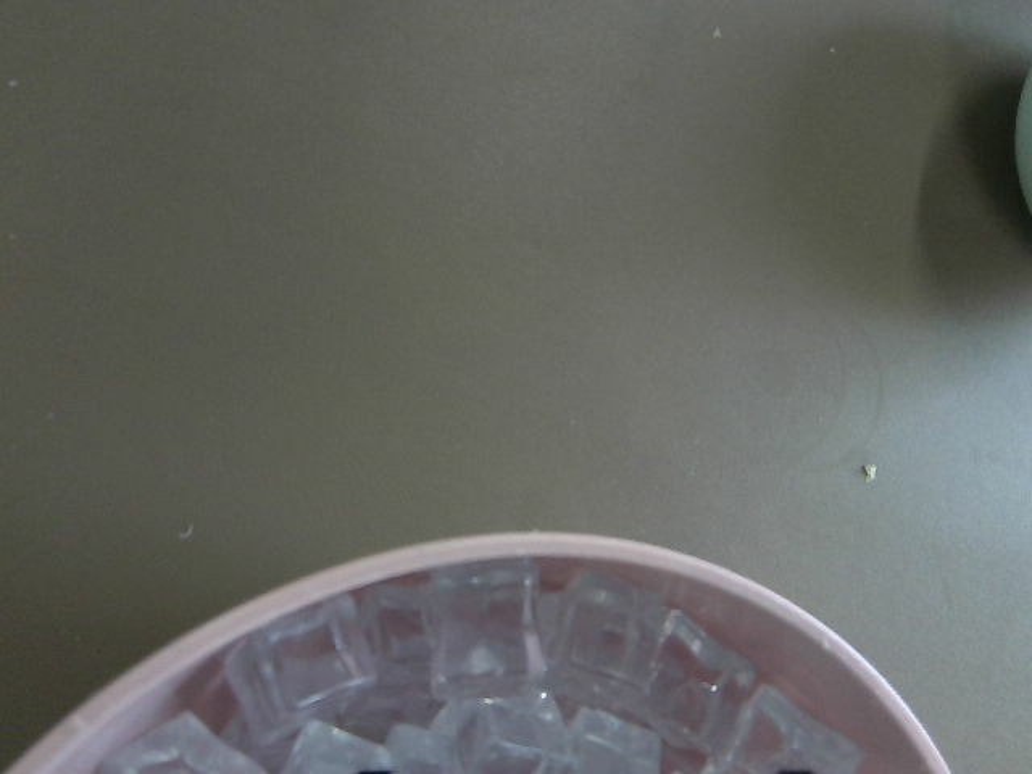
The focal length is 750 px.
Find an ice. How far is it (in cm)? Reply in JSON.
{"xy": [610, 745], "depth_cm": 16.7}
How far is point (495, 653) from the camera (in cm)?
16.6
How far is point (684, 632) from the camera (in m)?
0.173
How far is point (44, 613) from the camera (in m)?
0.186
